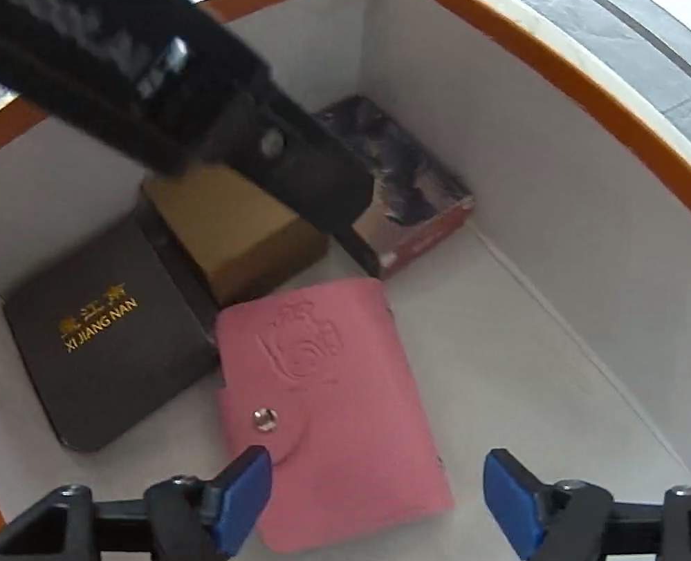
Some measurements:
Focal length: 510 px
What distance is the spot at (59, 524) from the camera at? 0.072 m
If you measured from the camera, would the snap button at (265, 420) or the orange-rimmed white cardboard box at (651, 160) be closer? the orange-rimmed white cardboard box
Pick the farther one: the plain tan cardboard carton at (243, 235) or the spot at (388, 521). the plain tan cardboard carton at (243, 235)
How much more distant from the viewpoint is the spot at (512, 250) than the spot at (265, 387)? 0.034 m
